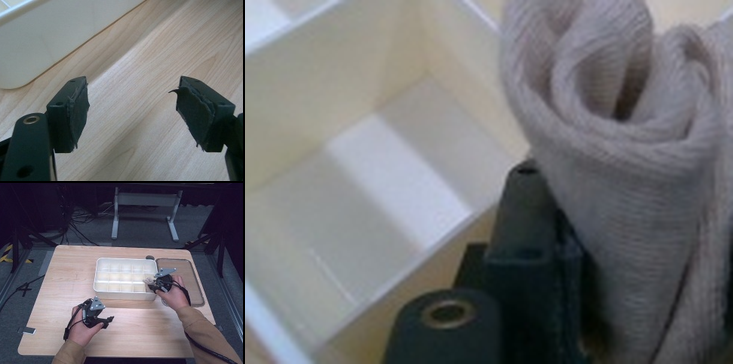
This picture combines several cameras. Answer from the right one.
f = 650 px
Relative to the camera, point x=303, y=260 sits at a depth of 0.168 m.
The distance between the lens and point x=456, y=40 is 0.160 m.
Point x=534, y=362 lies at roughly 0.075 m from the camera.
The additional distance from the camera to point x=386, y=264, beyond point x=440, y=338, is 0.102 m.
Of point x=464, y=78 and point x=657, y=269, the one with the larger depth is point x=464, y=78.
